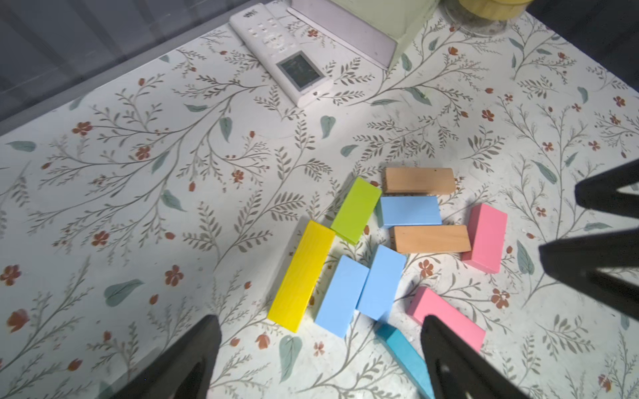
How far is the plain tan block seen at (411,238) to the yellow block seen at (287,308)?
Estimated: 13.3 cm.
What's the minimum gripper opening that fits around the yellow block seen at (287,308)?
Looks like 2.8 cm.
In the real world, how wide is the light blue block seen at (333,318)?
Maybe 2.8 cm.
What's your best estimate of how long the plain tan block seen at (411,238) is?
Estimated 8.0 cm.
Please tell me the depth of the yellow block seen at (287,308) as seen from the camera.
Somewhere near 19.4 cm.
